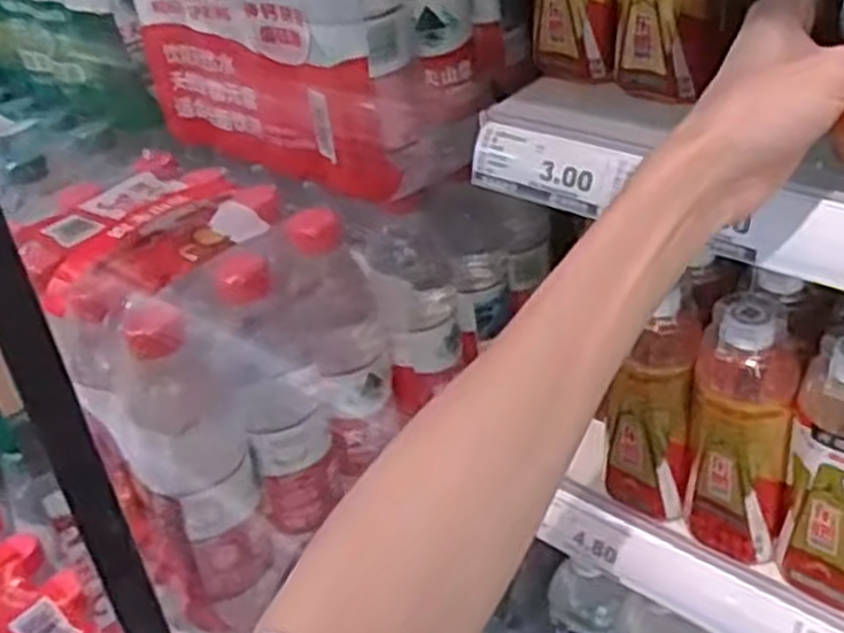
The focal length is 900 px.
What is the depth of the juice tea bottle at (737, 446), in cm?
58.8
